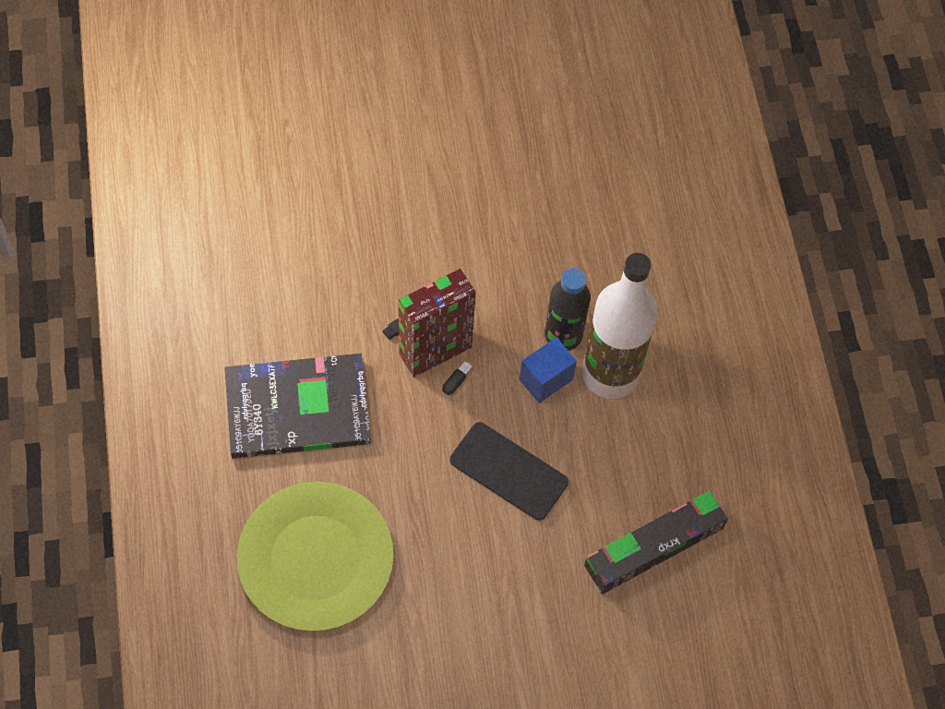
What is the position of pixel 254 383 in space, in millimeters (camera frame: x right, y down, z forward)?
(-282, 38, 2223)

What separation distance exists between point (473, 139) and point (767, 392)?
54.3cm

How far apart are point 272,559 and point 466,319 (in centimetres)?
38.7

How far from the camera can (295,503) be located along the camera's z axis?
216.1cm

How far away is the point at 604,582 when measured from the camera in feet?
6.896

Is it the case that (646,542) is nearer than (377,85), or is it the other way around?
(646,542)

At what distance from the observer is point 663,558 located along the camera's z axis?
214.2 cm

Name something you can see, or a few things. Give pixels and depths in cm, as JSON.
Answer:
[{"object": "box", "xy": [436, 322], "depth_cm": 214.2}, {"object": "phone", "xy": [508, 471], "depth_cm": 219.2}]

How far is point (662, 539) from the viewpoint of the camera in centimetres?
212.8

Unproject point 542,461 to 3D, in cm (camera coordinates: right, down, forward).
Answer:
(8.9, 13.6, 220.0)

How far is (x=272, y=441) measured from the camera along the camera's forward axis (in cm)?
218.9

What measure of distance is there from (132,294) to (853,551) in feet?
3.270

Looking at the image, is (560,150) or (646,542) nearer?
(646,542)

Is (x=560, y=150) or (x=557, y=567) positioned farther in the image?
(x=560, y=150)

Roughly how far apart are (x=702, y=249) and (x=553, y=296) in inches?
11.00

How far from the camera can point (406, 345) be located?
2200mm

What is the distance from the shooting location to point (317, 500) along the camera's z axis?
2.164m

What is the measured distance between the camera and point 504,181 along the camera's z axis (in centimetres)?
238.4
